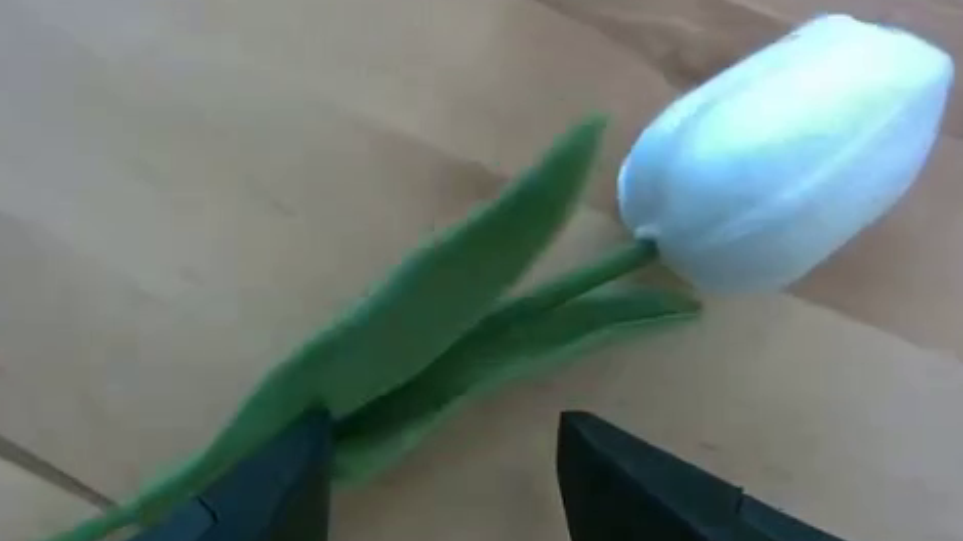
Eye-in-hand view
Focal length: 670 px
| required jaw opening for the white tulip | 2.9 cm |
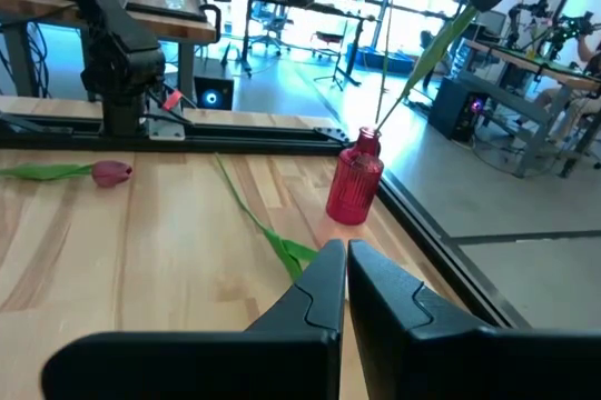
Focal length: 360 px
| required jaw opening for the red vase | 5.8 cm |
